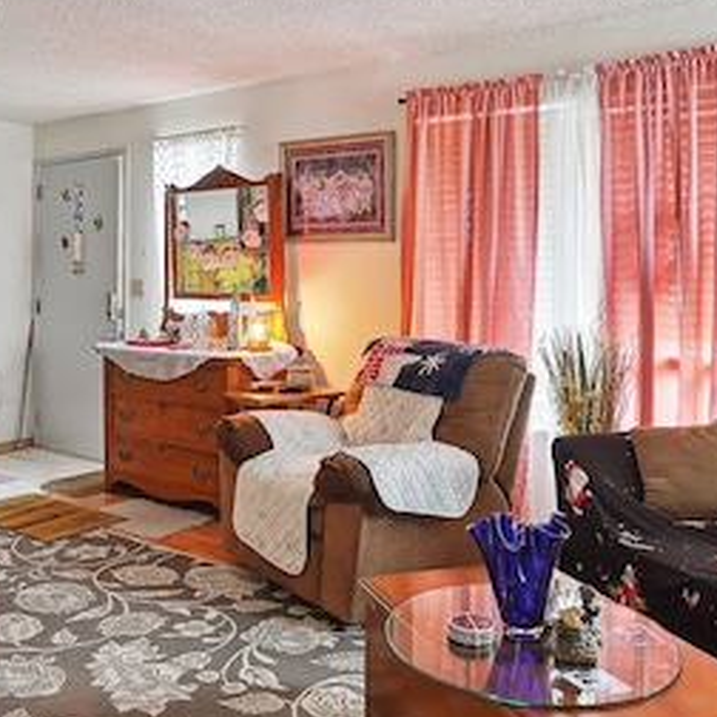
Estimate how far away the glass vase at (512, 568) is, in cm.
188.1
